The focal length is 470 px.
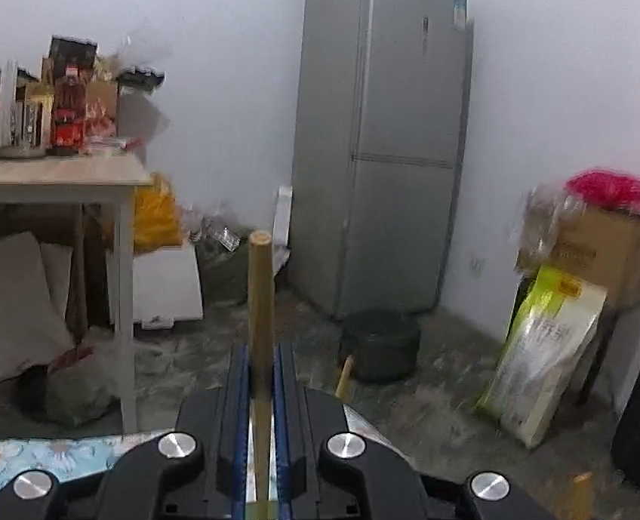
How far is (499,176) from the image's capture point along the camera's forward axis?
6.748ft

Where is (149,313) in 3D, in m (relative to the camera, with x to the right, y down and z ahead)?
(-0.655, 0.211, 1.700)

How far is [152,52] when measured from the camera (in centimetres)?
172.9

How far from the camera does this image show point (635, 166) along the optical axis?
1431 millimetres

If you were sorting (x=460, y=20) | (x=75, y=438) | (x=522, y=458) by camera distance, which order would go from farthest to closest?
(x=460, y=20) → (x=522, y=458) → (x=75, y=438)

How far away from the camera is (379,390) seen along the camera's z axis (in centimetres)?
158.4

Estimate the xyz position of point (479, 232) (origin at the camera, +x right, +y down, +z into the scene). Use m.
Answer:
(0.787, -0.128, 2.189)

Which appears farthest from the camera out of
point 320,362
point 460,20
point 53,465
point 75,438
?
point 460,20

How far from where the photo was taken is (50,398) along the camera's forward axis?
43.74 inches

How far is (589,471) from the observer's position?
116.6cm

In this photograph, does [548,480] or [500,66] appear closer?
[548,480]

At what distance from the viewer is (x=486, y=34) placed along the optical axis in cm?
201.5

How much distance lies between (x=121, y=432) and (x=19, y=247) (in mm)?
679

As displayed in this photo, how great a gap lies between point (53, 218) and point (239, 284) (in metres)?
0.883

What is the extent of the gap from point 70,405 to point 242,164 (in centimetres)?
149.0

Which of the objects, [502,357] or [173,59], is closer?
[502,357]

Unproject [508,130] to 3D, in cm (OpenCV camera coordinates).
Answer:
(89.1, -58.6, 198.6)

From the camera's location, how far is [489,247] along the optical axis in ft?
7.025

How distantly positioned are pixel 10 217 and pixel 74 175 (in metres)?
0.952

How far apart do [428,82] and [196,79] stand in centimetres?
108.6

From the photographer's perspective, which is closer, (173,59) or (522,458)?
(522,458)

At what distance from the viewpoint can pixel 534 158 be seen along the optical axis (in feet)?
6.130

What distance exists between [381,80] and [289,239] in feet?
3.072
